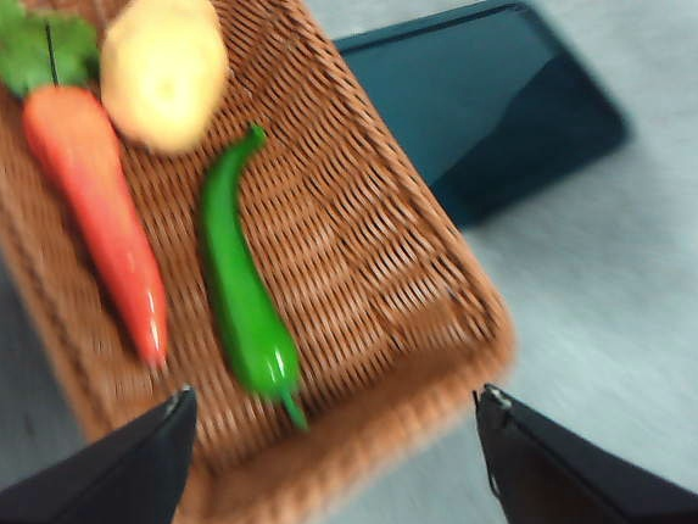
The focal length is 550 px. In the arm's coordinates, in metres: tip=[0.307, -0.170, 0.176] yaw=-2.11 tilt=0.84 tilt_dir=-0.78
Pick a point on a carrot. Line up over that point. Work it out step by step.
Carrot: pixel (100, 207)
Where the gripper would land: (270, 474)
Offset right in the picture: about -0.087 m
Offset up in the picture: about 0.119 m
Picture right, in the arm's axes = (cos(yaw), sin(yaw)) = (cos(-2.11), sin(-2.11)) = (-0.513, -0.858)
Picture up, in the arm's axes = (-sin(yaw), cos(yaw)) = (0.858, -0.513)
Move = offset right * picture right + offset up * picture up = -0.087 * (-0.513, -0.858) + 0.119 * (0.858, -0.513) = (0.147, 0.014) m
Goal = tip + move = (0.307, -0.170) + (0.147, 0.014) = (0.454, -0.156) m
Distance to move = sqrt(0.147^2 + 0.014^2) = 0.148 m
Lined up to begin with (within 0.02 m)? 0.148 >= 0.02, so no
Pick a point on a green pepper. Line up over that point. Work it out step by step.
Green pepper: pixel (243, 286)
Where the gripper would land: (270, 474)
Offset right in the picture: about -0.018 m
Offset up in the picture: about 0.088 m
Picture right, in the arm's axes = (cos(yaw), sin(yaw)) = (cos(-2.11), sin(-2.11)) = (-0.513, -0.858)
Picture up, in the arm's axes = (-sin(yaw), cos(yaw)) = (0.858, -0.513)
Move = offset right * picture right + offset up * picture up = -0.018 * (-0.513, -0.858) + 0.088 * (0.858, -0.513) = (0.085, -0.030) m
Goal = tip + move = (0.307, -0.170) + (0.085, -0.030) = (0.392, -0.200) m
Distance to move = sqrt(0.085^2 + (-0.030)^2) = 0.090 m
Lined up to begin with (within 0.02 m)? 0.090 >= 0.02, so no
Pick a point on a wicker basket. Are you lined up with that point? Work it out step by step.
Wicker basket: pixel (415, 317)
Where the gripper would land: (270, 474)
Offset right in the picture: about 0.078 m
Offset up in the picture: about 0.088 m
Picture right, in the arm's axes = (cos(yaw), sin(yaw)) = (cos(-2.11), sin(-2.11)) = (-0.513, -0.858)
Picture up, in the arm's axes = (-sin(yaw), cos(yaw)) = (0.858, -0.513)
Move = offset right * picture right + offset up * picture up = 0.078 * (-0.513, -0.858) + 0.088 * (0.858, -0.513) = (0.035, -0.112) m
Goal = tip + move = (0.307, -0.170) + (0.035, -0.112) = (0.342, -0.282) m
Distance to move = sqrt(0.035^2 + (-0.112)^2) = 0.117 m
Lined up (within 0.02 m)? 0.117 >= 0.02, so no
